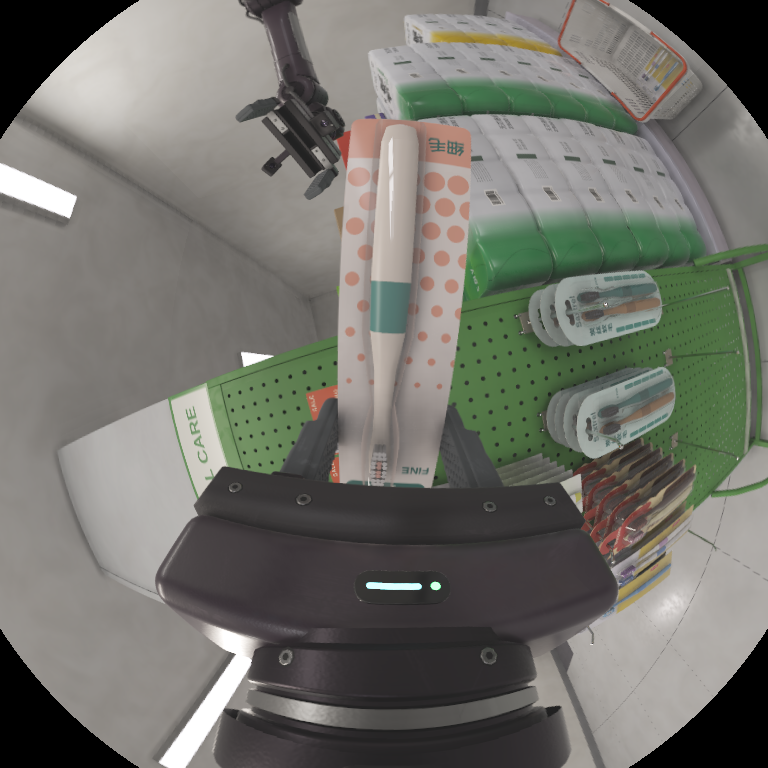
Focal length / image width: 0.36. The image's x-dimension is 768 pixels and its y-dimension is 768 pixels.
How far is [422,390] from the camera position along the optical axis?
0.443 ft

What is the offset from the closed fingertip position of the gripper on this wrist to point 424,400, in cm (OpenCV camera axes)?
(1.7, -1.1, -2.6)

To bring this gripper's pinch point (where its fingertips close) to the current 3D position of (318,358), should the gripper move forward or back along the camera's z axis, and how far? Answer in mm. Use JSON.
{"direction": "forward", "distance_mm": 233}

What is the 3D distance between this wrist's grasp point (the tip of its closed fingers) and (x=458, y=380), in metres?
0.24

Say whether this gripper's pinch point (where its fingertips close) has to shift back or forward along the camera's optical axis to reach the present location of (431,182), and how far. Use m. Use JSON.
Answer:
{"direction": "back", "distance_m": 0.065}

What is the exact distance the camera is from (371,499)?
2.70 inches

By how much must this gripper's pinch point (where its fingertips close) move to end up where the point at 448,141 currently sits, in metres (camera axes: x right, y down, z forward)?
(0.026, -0.131, -0.074)

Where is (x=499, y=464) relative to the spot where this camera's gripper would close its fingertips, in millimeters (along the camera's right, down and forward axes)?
(169, 101, 211)

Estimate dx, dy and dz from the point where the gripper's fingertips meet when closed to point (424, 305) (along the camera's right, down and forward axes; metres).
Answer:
(0.015, -0.055, -0.043)

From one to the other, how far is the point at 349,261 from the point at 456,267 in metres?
0.05

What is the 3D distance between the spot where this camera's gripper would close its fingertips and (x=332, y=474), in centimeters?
27.8

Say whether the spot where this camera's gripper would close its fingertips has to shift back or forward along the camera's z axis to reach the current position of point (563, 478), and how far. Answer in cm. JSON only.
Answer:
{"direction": "forward", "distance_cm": 11.8}

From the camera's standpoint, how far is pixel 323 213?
8.899 ft

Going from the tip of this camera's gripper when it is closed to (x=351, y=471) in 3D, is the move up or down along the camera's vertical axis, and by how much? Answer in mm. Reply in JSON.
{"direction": "down", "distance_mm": 32}

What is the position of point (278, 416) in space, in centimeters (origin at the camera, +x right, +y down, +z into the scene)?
(-16.5, 5.1, 40.6)

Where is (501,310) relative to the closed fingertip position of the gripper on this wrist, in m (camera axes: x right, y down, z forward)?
(0.168, -0.127, 0.203)

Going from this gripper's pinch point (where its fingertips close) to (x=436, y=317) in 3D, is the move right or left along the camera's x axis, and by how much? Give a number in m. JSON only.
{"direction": "right", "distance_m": 0.020}

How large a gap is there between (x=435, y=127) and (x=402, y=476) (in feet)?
0.61

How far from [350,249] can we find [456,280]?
49 mm

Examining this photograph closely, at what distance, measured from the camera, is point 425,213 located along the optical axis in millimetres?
104
